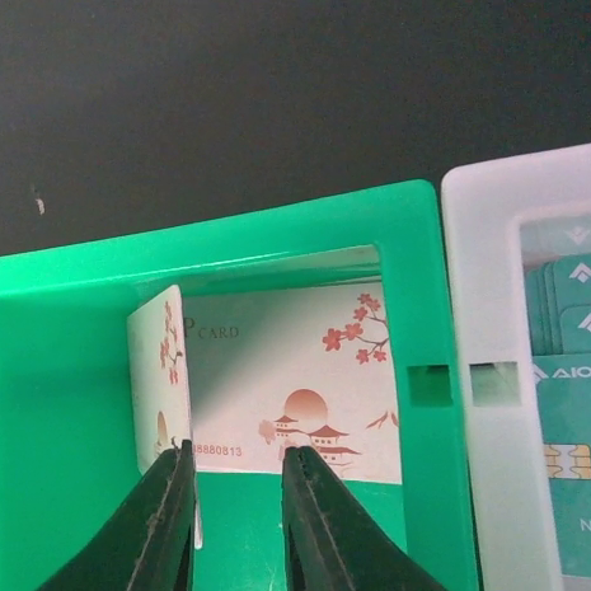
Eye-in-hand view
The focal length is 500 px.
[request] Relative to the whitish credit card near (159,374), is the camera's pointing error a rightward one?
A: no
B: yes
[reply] B: yes
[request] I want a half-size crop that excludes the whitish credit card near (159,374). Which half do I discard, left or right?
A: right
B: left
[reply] B: left
